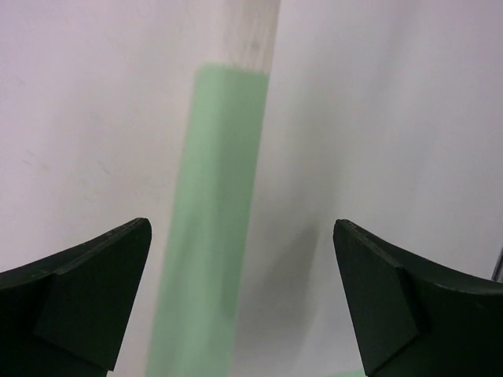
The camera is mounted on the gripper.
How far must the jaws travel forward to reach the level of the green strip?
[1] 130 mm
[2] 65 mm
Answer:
2
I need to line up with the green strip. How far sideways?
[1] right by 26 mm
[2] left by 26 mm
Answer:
2
